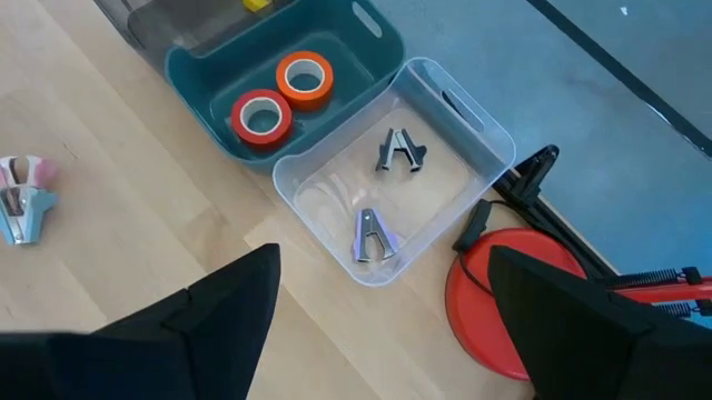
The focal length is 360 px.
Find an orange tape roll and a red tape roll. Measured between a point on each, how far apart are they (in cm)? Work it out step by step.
Orange tape roll: pixel (303, 62), depth ≈ 39.2 cm
Red tape roll: pixel (258, 100), depth ≈ 37.8 cm
Difference in the image plane ≈ 6.3 cm
Depth difference = 39.2 − 37.8 = 1.4 cm
Total distance = √(difference in the image plane² + depth difference²) = √(6.3² + 1.4²) = 6.5 cm
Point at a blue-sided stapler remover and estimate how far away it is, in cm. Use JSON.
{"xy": [28, 200], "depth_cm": 33.7}
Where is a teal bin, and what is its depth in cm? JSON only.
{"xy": [337, 28], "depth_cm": 41.3}
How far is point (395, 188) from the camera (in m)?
0.394
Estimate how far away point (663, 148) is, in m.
1.388
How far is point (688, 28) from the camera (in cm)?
153.6
